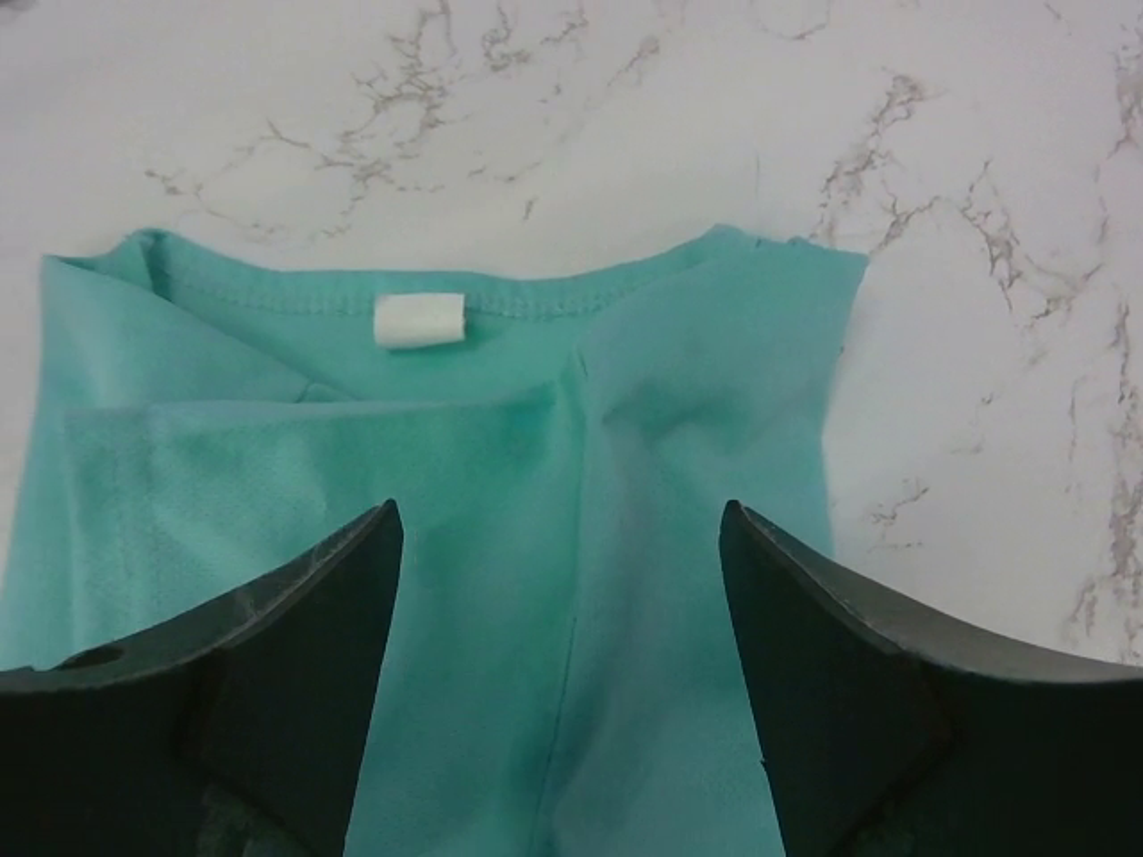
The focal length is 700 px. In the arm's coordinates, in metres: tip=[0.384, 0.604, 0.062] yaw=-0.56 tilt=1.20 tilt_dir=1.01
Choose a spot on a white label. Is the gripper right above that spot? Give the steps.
White label: pixel (418, 320)
Where the gripper would land: (558, 550)
Gap right in the picture: about -0.038 m
Gap up in the picture: about 0.063 m
Picture right, in the arm's axes = (cos(yaw), sin(yaw)) = (cos(-0.56), sin(-0.56)) = (0.847, -0.531)
Picture up, in the arm's axes = (-sin(yaw), cos(yaw)) = (0.531, 0.847)
Move = gap right * picture right + gap up * picture up = -0.038 * (0.847, -0.531) + 0.063 * (0.531, 0.847) = (0.001, 0.074) m
Target = tip + move = (0.384, 0.604) + (0.001, 0.074) = (0.385, 0.678) m
Distance to move = sqrt(0.001^2 + 0.074^2) = 0.074 m
Lined up (within 0.02 m)? 0.074 >= 0.02, so no
